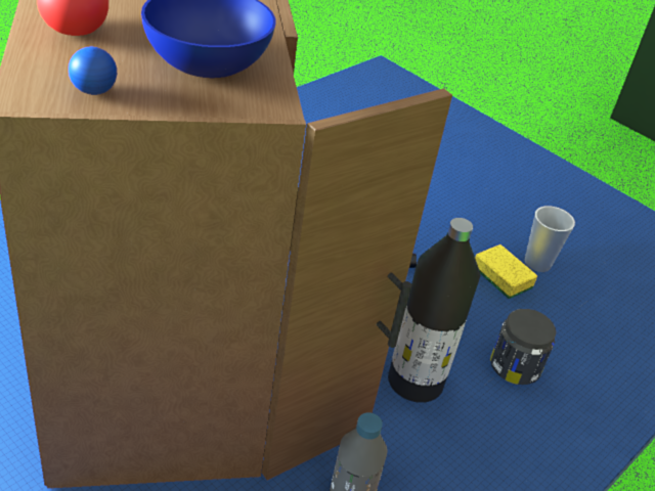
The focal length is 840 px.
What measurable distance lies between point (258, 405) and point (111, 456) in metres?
0.20

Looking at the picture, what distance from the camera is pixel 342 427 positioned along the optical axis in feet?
3.82

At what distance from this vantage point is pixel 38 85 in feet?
2.54

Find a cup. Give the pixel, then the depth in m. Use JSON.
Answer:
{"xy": [547, 237], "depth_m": 1.487}

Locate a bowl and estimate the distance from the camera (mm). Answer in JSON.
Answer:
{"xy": [209, 30], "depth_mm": 869}

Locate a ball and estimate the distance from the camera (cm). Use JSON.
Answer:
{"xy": [92, 71], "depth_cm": 74.5}

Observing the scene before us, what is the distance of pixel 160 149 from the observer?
2.543 ft

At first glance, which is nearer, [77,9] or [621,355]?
[77,9]

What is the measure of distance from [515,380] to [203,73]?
759 millimetres

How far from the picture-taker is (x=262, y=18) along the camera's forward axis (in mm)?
847

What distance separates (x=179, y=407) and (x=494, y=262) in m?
0.70

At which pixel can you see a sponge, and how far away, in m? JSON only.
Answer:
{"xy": [505, 271], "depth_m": 1.485}

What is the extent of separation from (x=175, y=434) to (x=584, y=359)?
2.297ft

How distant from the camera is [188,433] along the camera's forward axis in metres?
1.05

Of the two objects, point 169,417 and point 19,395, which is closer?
point 169,417

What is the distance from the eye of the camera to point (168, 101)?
0.78 m

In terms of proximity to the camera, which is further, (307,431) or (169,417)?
(307,431)

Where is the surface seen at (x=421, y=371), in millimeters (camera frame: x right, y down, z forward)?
(136, 184, 1230)

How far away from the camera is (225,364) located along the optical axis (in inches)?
38.63

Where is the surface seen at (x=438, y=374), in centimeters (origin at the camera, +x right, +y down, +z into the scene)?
(16.3, 19.0, 123.9)

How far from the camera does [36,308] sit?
0.88 m
